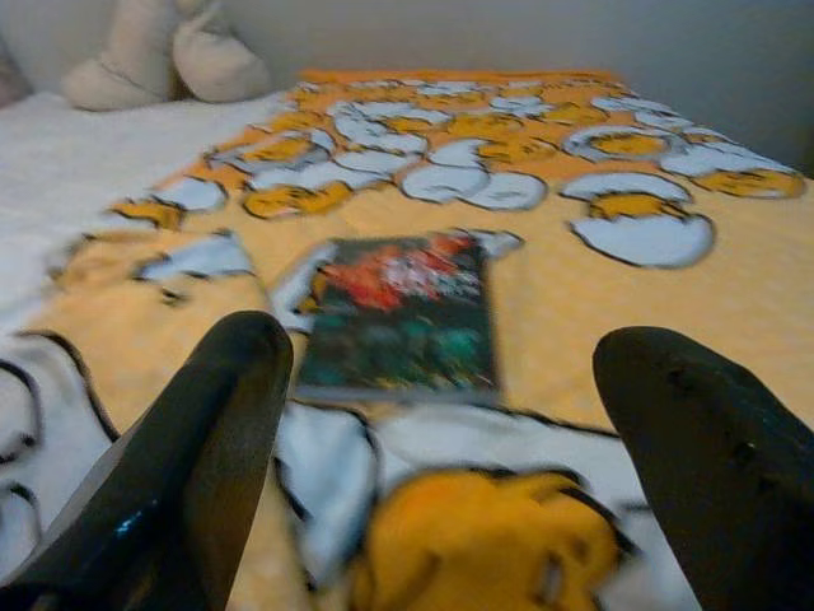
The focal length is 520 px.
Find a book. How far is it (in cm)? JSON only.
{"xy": [402, 327], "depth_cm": 37.9}
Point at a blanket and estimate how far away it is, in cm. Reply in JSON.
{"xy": [617, 213], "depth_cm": 53.5}
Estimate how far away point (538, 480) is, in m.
0.29
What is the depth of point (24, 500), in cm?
29.3
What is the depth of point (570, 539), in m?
0.27
